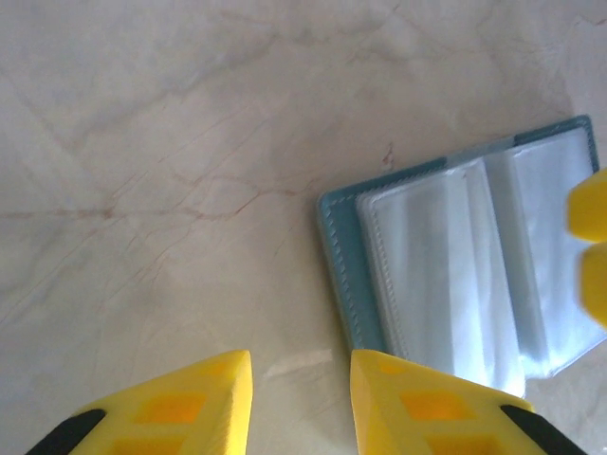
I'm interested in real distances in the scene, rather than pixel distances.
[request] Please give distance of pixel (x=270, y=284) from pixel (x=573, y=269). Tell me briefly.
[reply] Approximately 13.7 cm.
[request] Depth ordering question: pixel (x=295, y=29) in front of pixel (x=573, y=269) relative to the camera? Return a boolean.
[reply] true
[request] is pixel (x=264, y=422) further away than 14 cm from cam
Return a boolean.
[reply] false
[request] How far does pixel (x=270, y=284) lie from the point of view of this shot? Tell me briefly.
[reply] 11.1 cm from the camera.
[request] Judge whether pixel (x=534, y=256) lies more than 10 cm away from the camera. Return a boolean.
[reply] true
